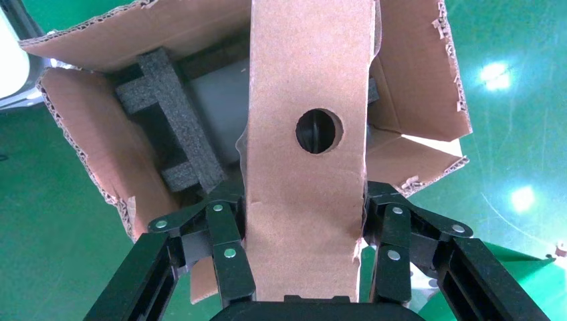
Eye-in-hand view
> Need depth of the spot at pixel [144, 158] from the camera. Reply in plain English.
It's about 42.1 cm away.
> Is the spot at pixel [497, 191] more remote from the camera than the spot at pixel [124, 152]? Yes or no?
yes
> Please determine how far apart the spot at pixel [497, 191] and the spot at pixel [124, 152] are. Reply in plain English.
Approximately 80.5 cm.
> By what amount is the spot at pixel [536, 213] deeper than the spot at pixel [107, 235]? Reply in plain English.
Close to 17.6 cm.
> Estimate, in the real 3D scene, the distance from the spot at pixel [514, 228] to the spot at pixel [107, 235]. Reply in plain English.
My estimate is 96.3 cm.
